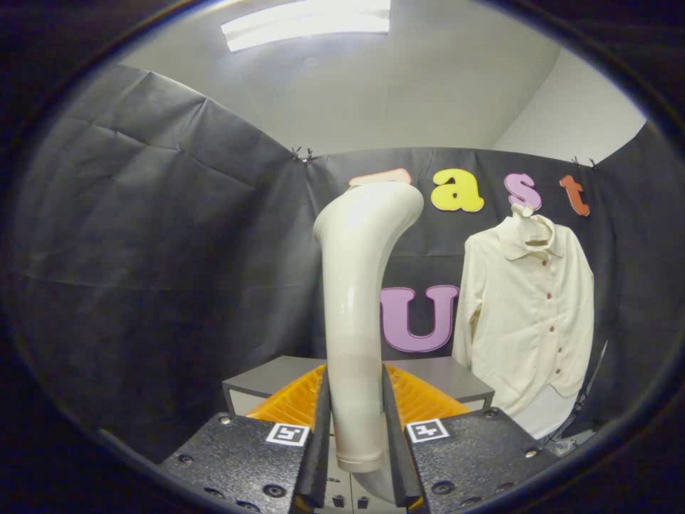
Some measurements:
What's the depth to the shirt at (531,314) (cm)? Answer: 40.5 centimetres.
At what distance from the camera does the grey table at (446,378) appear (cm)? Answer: Roughly 38.3 centimetres from the viewpoint.
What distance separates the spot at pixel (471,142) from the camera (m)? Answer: The depth is 2.071 metres.
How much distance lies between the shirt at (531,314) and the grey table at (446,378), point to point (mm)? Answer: The distance is about 274 millimetres.
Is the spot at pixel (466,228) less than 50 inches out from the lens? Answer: yep
